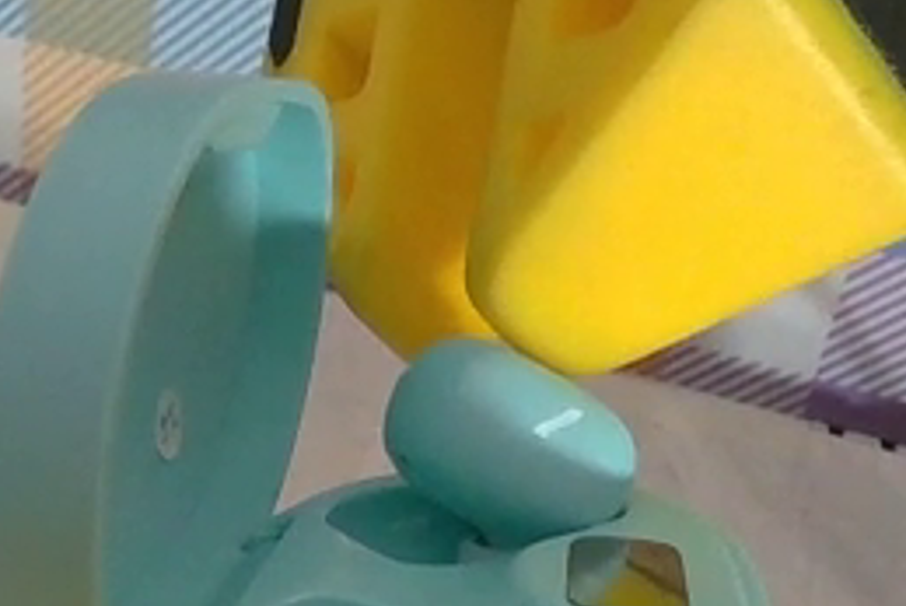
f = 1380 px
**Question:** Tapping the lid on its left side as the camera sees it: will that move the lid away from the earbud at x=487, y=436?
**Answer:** no

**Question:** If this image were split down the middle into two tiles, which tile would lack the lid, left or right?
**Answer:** right

